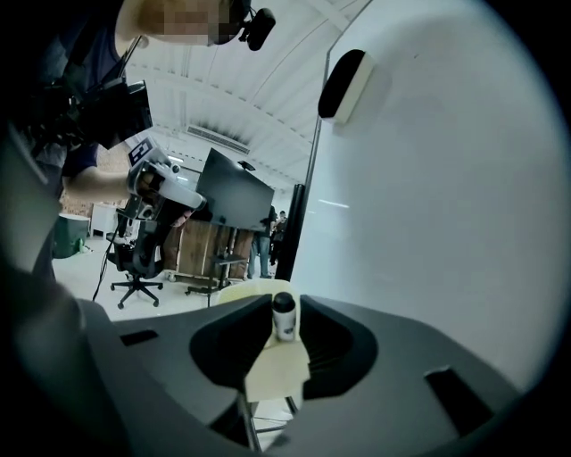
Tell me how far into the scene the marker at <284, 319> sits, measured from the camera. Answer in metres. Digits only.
0.09
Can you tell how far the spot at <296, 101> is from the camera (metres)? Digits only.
1.58
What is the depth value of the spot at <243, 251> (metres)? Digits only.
2.03
